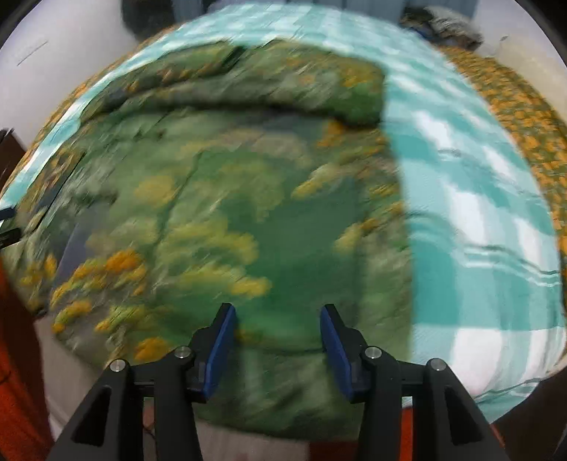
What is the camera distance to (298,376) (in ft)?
0.344

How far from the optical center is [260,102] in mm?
230

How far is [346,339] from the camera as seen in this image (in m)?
0.081

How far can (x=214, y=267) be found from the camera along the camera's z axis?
138 millimetres

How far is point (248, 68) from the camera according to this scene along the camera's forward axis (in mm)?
265

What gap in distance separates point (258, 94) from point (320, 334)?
245 mm

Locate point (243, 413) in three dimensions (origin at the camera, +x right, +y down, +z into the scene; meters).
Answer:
(-0.022, 0.101, 0.095)

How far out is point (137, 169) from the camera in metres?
0.179

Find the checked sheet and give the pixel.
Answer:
(476, 221)

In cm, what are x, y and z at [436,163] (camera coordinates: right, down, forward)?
(20.3, -9.3, 24.4)

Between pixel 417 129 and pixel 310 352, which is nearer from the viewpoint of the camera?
pixel 310 352

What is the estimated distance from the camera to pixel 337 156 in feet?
0.627

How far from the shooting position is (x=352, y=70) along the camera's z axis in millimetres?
267

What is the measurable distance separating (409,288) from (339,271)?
2.00 inches

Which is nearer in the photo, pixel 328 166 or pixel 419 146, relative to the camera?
pixel 328 166

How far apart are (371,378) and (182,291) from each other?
117 mm

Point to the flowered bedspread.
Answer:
(539, 148)

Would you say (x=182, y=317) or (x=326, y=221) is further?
(x=326, y=221)

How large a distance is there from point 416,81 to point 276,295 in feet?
1.961
